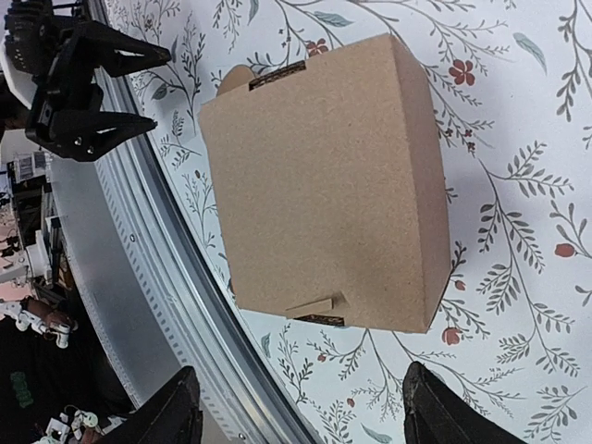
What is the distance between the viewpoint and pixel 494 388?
0.146 metres

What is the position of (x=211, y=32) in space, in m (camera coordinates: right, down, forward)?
(-0.072, -0.156, 0.224)

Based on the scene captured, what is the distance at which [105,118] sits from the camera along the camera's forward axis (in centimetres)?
19.3

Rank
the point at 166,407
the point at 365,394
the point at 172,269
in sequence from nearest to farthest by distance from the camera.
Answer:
the point at 166,407 → the point at 365,394 → the point at 172,269

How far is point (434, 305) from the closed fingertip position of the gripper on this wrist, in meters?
0.062

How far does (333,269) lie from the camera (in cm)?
12.5

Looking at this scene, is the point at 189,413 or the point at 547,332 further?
the point at 547,332

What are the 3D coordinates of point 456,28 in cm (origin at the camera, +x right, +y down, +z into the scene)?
(8.1, -9.8, 12.6)

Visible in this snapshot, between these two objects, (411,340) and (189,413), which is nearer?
(189,413)

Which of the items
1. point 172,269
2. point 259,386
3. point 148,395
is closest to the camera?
point 259,386

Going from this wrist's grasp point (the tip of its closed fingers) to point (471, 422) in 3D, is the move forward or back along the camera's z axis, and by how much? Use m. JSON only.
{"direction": "back", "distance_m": 0.038}

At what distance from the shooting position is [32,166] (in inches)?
24.94

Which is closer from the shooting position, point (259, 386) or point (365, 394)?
point (365, 394)

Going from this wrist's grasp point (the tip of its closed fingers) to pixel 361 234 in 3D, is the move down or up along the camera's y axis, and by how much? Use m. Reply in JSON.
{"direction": "up", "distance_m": 0.047}

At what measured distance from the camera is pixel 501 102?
0.404ft

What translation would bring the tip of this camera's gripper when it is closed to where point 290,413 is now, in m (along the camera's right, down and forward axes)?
(-0.008, 0.136, 0.177)

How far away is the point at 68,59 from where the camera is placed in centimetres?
17.7

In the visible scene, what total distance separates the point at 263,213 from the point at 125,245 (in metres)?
0.331

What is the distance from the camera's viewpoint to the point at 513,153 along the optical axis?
125mm

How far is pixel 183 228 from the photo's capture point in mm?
318

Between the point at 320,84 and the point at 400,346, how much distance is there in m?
0.158

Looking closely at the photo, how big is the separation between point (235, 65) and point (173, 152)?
0.360ft

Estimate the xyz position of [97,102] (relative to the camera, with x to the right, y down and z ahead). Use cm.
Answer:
(-18.3, -10.8, 23.5)

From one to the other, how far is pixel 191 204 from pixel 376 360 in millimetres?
203

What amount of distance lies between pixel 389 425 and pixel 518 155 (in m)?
0.202

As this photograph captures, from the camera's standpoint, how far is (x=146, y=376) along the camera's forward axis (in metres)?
0.474

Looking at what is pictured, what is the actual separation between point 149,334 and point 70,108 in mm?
332
